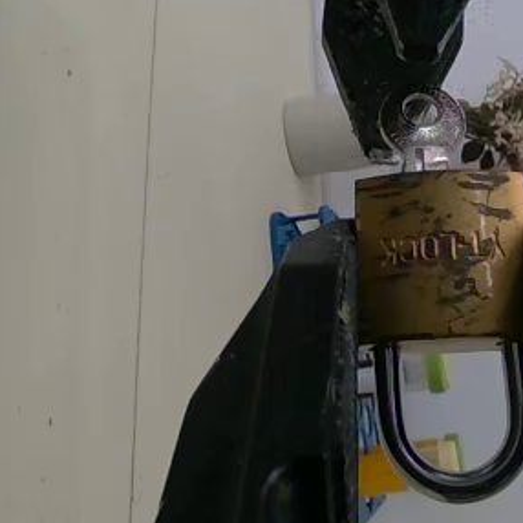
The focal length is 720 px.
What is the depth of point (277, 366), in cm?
6.8
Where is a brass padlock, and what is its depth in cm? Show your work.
Position in the image: (439, 234)
Endpoints: (442, 170), (445, 339)
Size in the image = sqrt((445 - 442)^2 + (339 - 170)^2) = 169 px
Real size ≈ 2.2 cm
Distance = focal length * real size / size in the image = 720 * 2.2 / 169 = 9.4 cm
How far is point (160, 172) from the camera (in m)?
0.370
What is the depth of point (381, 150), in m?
0.114
